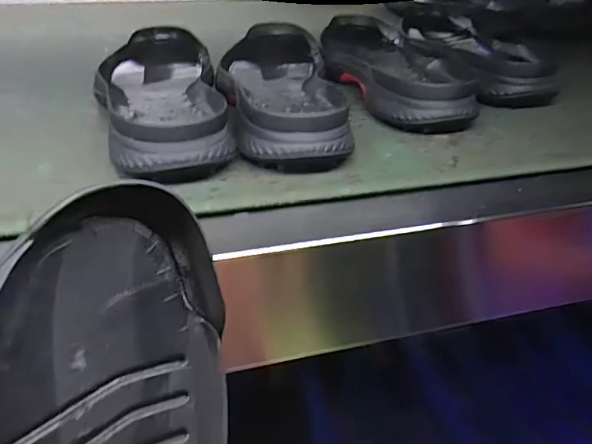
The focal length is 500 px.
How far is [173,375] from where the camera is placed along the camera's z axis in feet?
0.73

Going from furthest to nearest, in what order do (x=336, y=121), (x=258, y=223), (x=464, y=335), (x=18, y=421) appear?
(x=464, y=335)
(x=336, y=121)
(x=258, y=223)
(x=18, y=421)

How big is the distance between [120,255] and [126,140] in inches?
5.96

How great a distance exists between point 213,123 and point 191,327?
0.16 meters

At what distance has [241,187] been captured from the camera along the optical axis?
0.36m

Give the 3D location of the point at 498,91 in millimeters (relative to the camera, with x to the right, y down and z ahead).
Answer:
(199, -128, 496)

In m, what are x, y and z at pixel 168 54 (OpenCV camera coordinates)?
(-0.141, -0.186, 0.558)

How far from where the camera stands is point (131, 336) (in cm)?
21.5

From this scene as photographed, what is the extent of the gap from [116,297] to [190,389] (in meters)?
0.05

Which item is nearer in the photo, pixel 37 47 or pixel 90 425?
pixel 90 425

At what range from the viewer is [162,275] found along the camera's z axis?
0.750 ft

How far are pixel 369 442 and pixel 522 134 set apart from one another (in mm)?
557

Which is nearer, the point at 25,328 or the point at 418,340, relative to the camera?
the point at 25,328

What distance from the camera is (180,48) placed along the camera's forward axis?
564 millimetres

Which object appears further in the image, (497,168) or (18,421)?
(497,168)

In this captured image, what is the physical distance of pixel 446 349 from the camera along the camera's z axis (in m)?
0.92

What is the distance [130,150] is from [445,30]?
541 millimetres

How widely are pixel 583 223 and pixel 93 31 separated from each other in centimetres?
80.7

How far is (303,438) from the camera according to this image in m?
0.68

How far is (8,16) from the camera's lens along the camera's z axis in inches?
29.17

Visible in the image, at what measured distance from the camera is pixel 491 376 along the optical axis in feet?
2.83

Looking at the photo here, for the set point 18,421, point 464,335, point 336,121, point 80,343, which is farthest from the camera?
point 464,335

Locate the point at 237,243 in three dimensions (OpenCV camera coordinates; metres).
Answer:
(-0.035, 0.013, 0.297)
